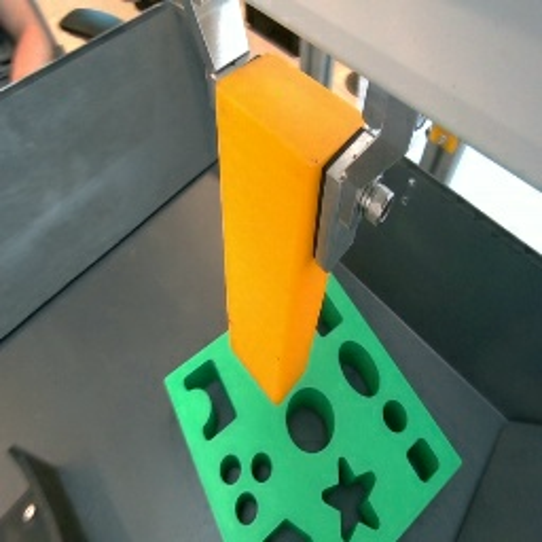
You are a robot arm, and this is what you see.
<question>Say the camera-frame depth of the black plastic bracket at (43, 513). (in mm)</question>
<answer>313 millimetres</answer>
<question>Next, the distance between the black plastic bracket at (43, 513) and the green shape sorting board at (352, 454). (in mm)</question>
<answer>306 millimetres</answer>
